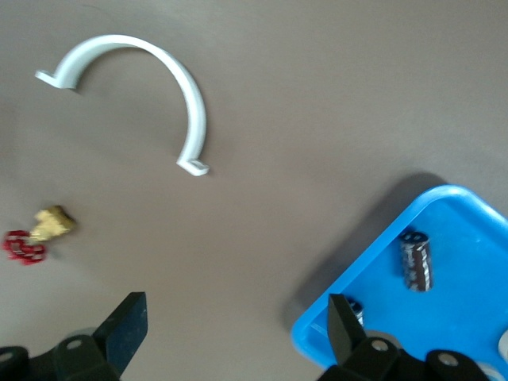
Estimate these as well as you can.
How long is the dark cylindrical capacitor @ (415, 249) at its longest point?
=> 6.4 centimetres
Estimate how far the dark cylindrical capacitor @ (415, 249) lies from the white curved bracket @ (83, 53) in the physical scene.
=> 39.5 centimetres
